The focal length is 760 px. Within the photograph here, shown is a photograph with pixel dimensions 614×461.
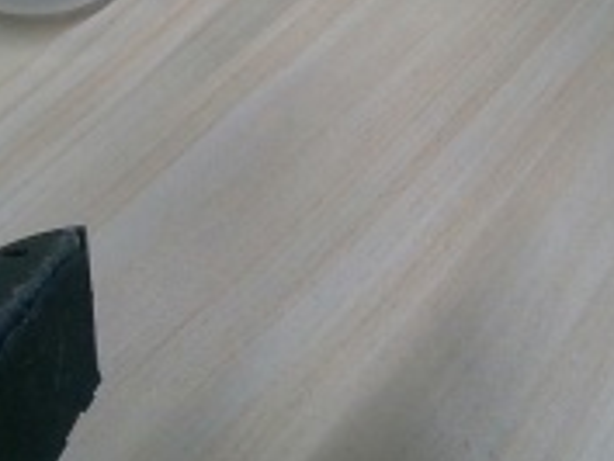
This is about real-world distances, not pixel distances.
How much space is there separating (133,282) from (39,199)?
2.6 centimetres

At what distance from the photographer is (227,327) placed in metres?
0.139

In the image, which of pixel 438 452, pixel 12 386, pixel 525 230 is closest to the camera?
pixel 12 386

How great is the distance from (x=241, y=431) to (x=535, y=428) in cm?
5.4

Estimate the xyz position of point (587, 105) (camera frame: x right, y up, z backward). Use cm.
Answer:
(6.5, 2.9, -17.5)

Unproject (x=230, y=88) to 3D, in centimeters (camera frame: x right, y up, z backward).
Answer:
(-1.7, 3.1, -16.4)

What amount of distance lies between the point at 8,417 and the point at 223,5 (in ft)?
0.422

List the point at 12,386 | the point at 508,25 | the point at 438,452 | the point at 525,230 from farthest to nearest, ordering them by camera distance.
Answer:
the point at 508,25 > the point at 525,230 > the point at 438,452 > the point at 12,386

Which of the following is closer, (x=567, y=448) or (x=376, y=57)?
(x=567, y=448)

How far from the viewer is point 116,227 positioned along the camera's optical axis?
0.477 feet

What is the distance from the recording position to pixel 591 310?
150mm

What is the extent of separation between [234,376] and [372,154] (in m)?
0.057

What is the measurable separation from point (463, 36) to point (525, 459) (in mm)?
99

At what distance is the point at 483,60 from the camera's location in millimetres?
177

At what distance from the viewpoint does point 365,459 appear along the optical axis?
5.16 inches

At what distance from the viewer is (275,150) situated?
0.158 meters

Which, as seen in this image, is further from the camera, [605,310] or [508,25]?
[508,25]

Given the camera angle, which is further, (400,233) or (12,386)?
(400,233)

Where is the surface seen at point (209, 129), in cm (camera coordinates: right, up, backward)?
(-2.0, 2.1, -15.8)

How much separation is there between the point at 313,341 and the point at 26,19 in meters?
0.096

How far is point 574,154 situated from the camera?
0.551 feet

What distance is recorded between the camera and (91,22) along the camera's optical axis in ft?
0.549

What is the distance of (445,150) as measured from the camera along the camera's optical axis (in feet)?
0.537
